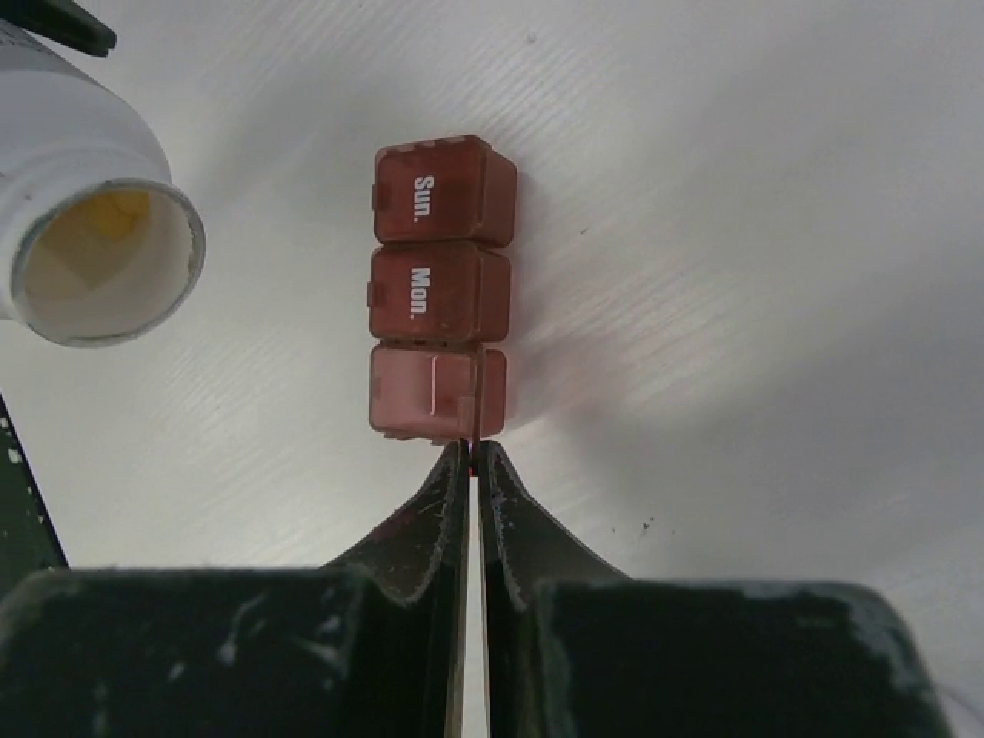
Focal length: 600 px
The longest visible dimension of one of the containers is 0.041 metres.
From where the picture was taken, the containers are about 0.167 metres away.
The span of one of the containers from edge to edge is 0.028 metres.
